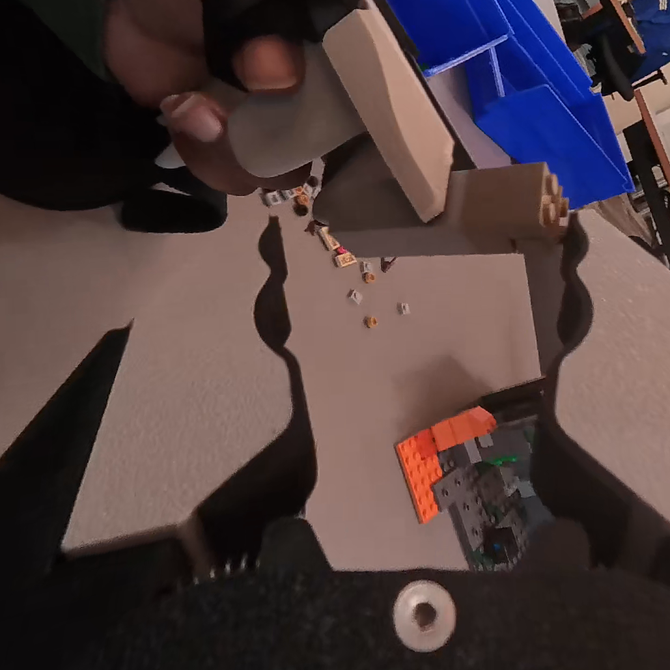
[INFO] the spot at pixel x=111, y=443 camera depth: 3 inches
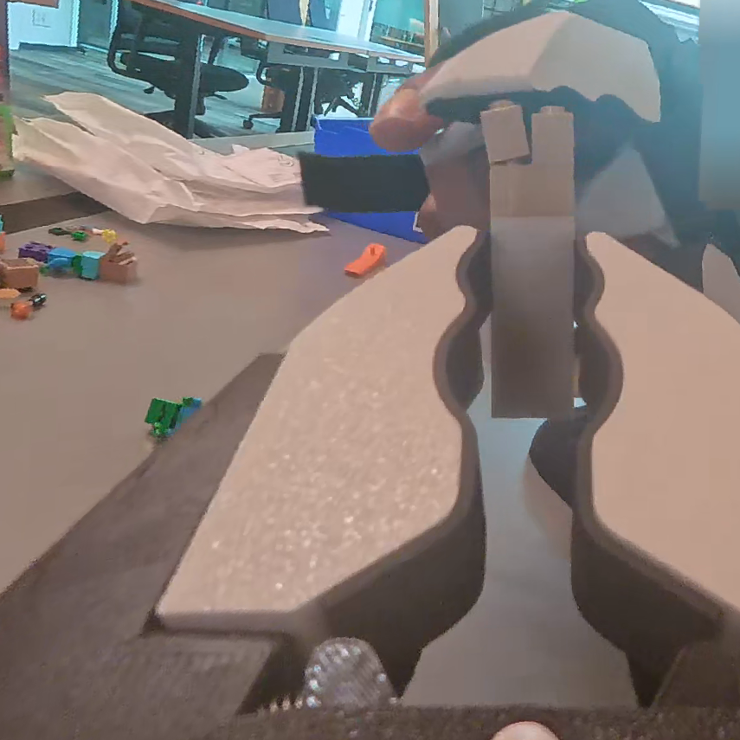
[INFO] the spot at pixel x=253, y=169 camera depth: 29 inches
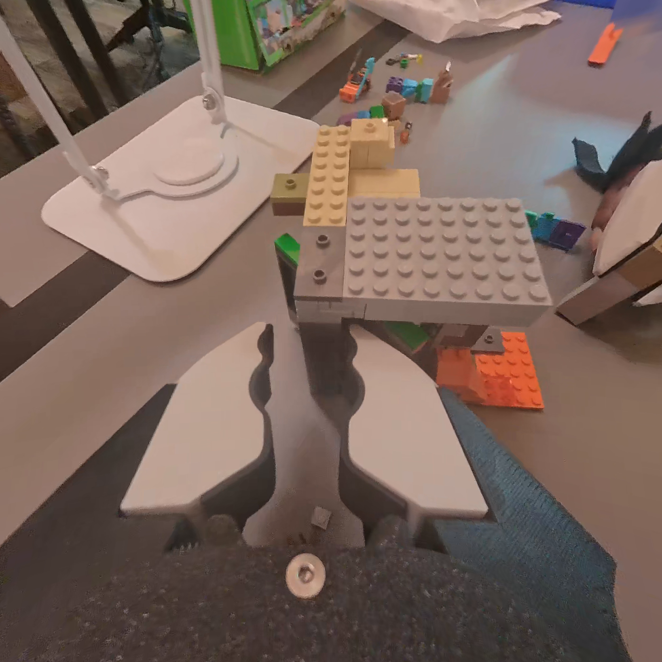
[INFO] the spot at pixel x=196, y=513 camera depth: 2 inches
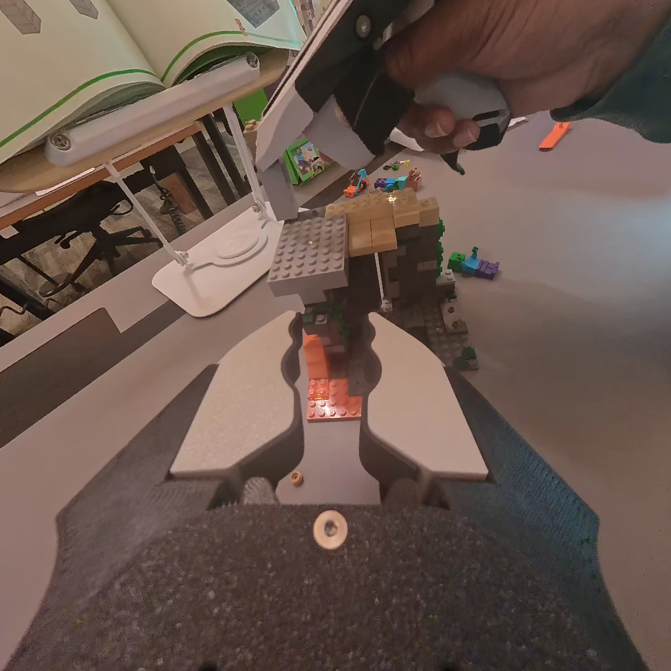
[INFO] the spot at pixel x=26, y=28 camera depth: 8 inches
